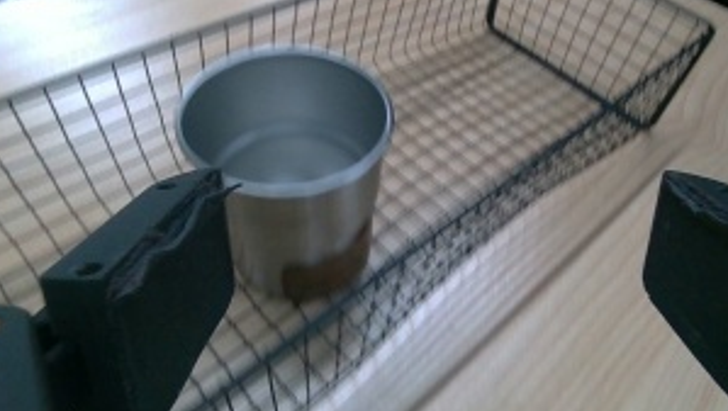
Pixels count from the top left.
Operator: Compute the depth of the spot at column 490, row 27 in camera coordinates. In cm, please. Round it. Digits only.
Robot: 39
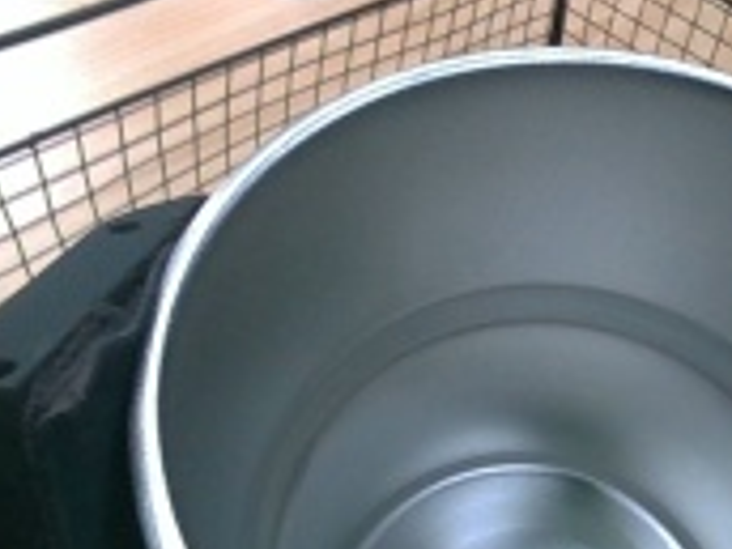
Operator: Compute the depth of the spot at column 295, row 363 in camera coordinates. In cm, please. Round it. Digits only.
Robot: 10
